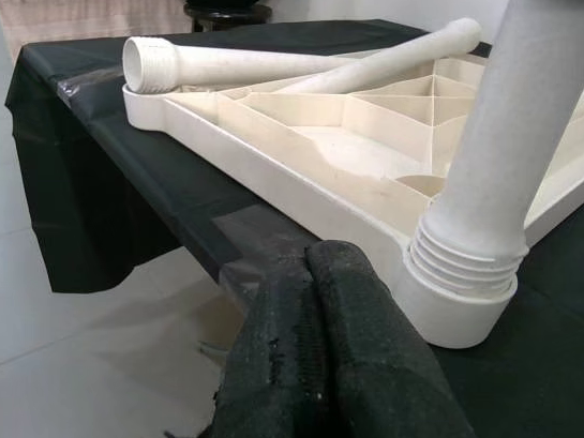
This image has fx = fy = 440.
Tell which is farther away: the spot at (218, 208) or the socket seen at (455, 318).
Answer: That's the spot at (218, 208).
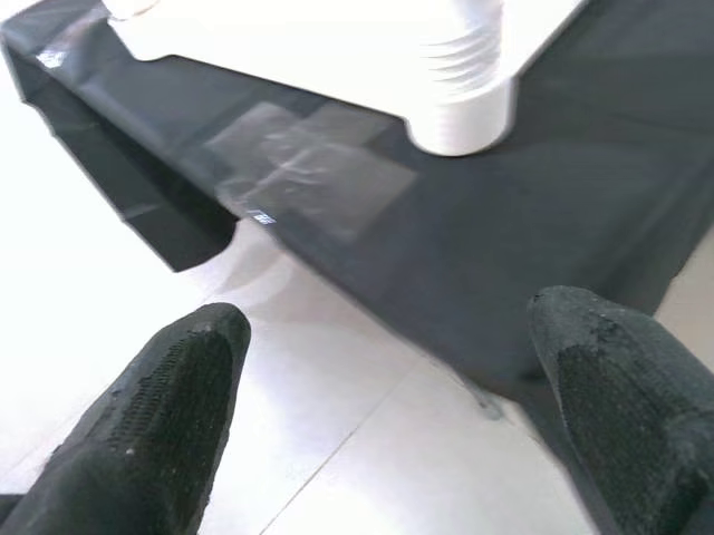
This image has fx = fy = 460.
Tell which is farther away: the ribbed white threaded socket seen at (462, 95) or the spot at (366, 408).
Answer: That's the spot at (366, 408).
